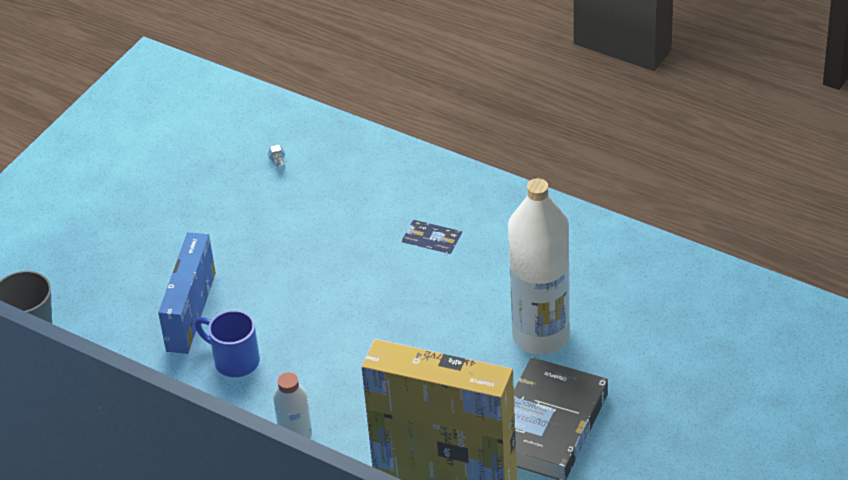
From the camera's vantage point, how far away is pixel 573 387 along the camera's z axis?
10.639ft

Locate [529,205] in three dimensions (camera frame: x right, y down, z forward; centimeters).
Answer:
(15.1, -4.9, 316.2)

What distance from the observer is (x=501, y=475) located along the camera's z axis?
3025 mm

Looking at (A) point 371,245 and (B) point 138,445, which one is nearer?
(B) point 138,445

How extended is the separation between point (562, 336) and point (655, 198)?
1.193 metres

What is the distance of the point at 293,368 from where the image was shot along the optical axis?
10.976 ft

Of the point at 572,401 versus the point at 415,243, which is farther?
the point at 415,243

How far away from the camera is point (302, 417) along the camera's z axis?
10.502ft

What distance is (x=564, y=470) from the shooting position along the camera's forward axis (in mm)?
3146

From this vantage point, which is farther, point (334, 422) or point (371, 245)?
point (371, 245)

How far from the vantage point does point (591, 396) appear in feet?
10.593

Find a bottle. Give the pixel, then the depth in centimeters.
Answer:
[539,272], 321.3 centimeters

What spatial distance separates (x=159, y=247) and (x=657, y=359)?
82.5 centimetres

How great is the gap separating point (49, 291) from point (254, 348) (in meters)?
0.328

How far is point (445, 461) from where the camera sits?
9.989ft

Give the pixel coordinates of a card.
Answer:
(431, 236)

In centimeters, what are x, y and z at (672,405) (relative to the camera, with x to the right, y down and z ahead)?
(36.6, 24.4, 325.4)

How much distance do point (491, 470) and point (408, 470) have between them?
130 mm

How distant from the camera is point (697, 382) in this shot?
328.3 cm
